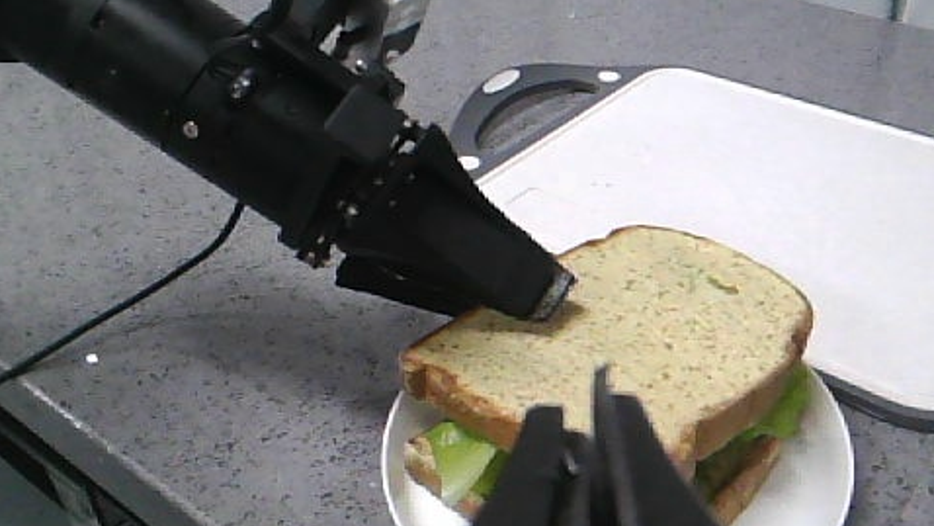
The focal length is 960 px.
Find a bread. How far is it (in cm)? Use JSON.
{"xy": [698, 331], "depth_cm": 36.2}
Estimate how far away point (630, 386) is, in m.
0.336
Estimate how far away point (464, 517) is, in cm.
36.7
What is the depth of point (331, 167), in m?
0.328
